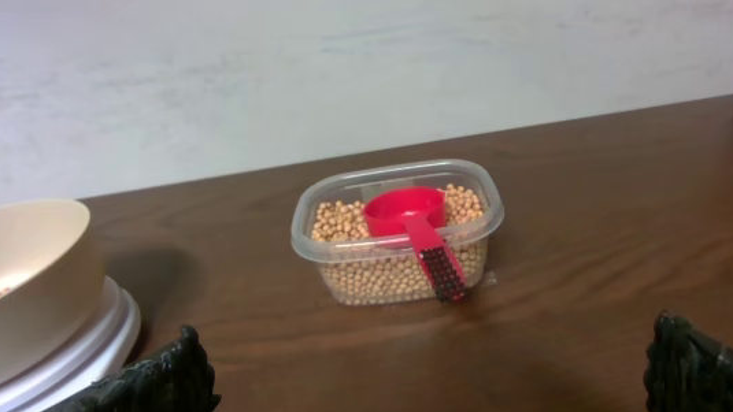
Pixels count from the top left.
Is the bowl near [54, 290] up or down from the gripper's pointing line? down
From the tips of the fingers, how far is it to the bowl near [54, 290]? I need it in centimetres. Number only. 28.9
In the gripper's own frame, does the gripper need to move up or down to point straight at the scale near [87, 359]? down
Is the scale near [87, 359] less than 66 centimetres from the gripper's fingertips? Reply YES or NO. YES.
